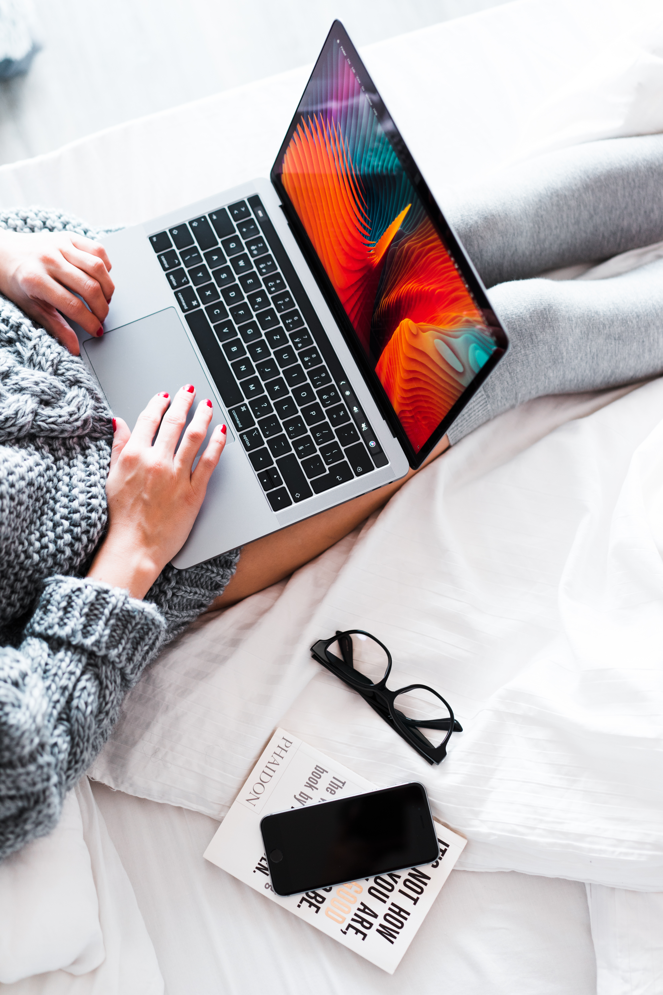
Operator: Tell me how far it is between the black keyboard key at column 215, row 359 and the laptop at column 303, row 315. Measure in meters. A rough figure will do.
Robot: 0.08 meters
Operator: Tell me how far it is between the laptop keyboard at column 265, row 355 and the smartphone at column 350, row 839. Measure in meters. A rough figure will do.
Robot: 0.41 meters
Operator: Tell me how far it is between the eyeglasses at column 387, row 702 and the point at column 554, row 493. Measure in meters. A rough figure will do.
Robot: 0.25 meters
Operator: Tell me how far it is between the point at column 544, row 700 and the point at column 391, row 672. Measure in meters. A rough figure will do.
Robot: 0.13 meters
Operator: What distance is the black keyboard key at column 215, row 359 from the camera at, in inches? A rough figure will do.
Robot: 29 inches
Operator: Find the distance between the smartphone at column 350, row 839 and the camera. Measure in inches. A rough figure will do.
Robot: 29 inches
